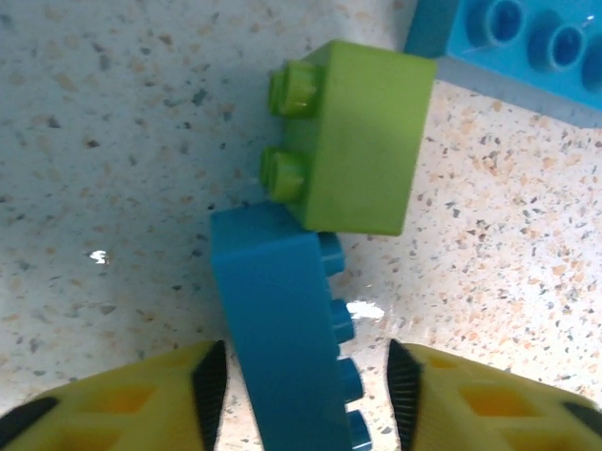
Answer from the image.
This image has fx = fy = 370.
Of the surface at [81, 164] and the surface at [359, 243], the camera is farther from the surface at [359, 243].
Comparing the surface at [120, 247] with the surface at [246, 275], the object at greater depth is the surface at [120, 247].
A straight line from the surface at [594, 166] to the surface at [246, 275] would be 117 millimetres long.
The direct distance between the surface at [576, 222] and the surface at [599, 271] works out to 24 millimetres.
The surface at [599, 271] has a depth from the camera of 128 millimetres.
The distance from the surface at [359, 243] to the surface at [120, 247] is 61 millimetres.
